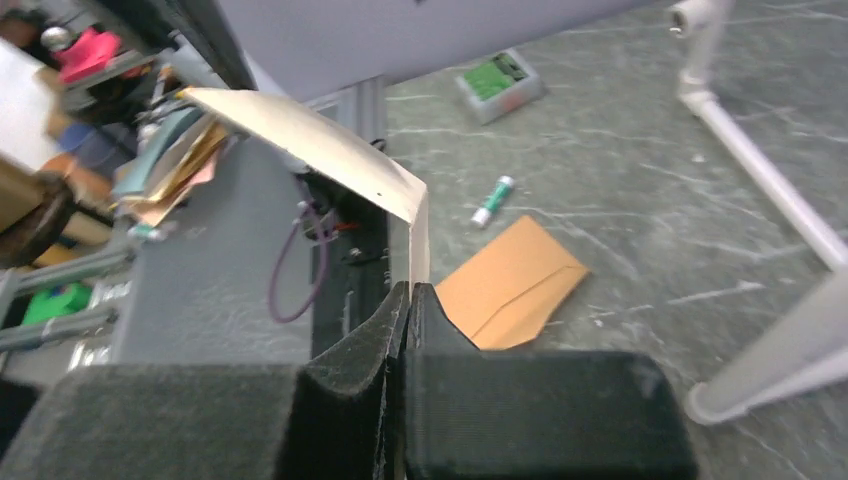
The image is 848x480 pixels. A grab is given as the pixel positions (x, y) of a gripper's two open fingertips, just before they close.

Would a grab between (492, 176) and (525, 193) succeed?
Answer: Yes

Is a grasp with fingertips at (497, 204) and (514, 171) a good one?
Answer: No

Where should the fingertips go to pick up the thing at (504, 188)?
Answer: [[490, 178], [522, 196]]

